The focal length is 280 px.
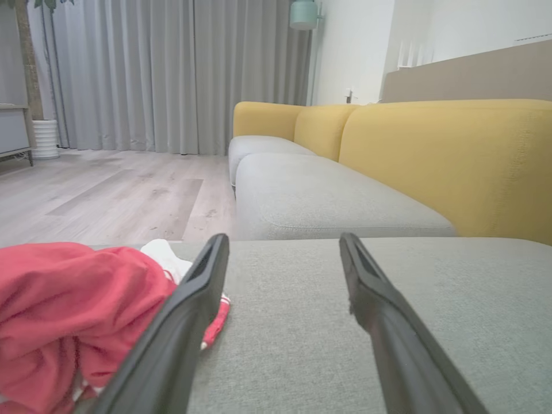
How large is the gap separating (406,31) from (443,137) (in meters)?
1.281

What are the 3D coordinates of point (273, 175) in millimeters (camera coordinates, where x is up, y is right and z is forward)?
(114, -7, 1033)

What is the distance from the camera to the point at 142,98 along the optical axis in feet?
10.906

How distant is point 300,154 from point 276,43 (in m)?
2.371

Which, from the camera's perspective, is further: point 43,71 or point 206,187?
point 43,71

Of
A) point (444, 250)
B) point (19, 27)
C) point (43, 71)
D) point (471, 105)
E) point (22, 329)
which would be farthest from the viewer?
point (43, 71)

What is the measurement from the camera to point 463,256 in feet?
1.488

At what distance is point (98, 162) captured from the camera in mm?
2713

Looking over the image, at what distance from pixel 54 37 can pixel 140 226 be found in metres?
3.004

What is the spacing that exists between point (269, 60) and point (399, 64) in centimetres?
205.4

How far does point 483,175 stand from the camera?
2.394 feet

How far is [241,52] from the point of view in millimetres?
3354

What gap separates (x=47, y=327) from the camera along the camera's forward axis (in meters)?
0.154

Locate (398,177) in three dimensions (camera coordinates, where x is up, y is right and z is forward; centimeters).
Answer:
(11.4, 48.1, 110.0)

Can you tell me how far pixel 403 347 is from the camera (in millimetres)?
63

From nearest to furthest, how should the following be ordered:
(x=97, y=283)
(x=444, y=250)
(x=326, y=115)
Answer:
(x=97, y=283) < (x=444, y=250) < (x=326, y=115)

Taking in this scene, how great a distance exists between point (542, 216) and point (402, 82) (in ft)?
3.985

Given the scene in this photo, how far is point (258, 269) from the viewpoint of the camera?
36.6cm

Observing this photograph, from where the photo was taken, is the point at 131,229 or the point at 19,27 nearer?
the point at 131,229

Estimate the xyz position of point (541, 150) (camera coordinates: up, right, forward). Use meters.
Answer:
(0.136, 0.639, 0.645)

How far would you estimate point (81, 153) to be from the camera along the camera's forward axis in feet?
10.126

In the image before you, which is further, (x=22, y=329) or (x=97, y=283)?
(x=97, y=283)

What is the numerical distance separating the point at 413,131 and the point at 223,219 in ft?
3.334
